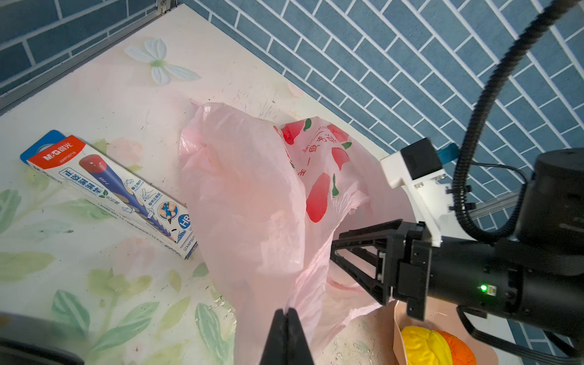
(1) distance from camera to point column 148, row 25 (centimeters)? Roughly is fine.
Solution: Around 40 centimetres.
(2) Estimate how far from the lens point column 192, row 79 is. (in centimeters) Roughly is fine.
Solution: Around 39 centimetres.
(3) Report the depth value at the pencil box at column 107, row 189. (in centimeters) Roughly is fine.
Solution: Around 23 centimetres.
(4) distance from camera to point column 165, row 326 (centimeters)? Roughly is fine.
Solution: Around 22 centimetres.
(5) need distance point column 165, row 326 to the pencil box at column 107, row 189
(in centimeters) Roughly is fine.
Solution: Around 16 centimetres.
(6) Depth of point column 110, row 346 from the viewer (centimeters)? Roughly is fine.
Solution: Around 19 centimetres.
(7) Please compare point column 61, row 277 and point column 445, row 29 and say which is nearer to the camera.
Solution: Point column 61, row 277.
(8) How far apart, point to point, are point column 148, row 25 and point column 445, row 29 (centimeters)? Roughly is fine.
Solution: Around 61 centimetres.
